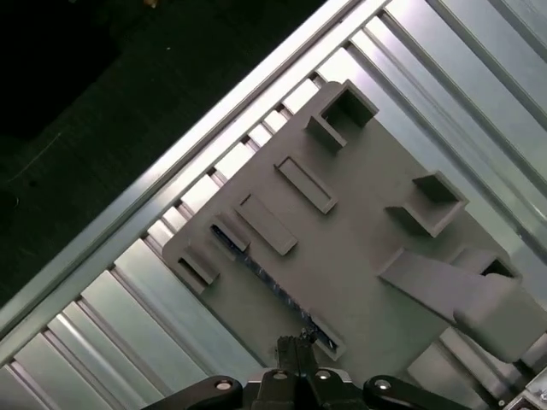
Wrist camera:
The real width of the grey holder block at <432, 205> is roughly 5 cm.
